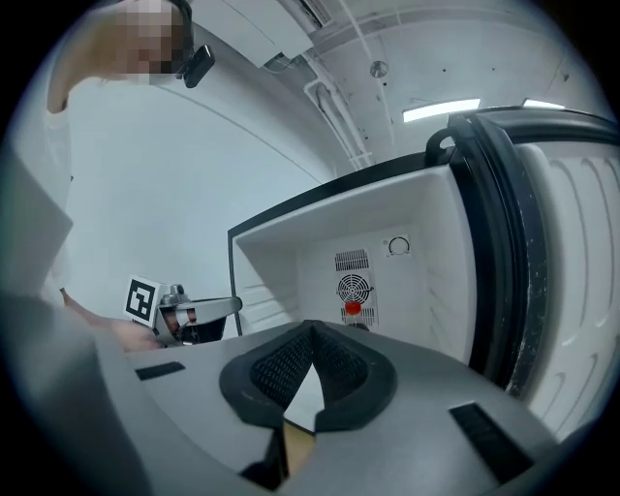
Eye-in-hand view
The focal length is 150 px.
Operator: Give the depth of point (387, 156) relative to the camera.
Robot: 299 cm
Operator: Give me the range from the camera to the round fan grille.
Robot: 36 cm
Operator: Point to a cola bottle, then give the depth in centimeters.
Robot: no cola bottle visible
Operator: Tell which is farther away: point (228, 331) or the open mini fridge located at (282, 255).
Robot: point (228, 331)
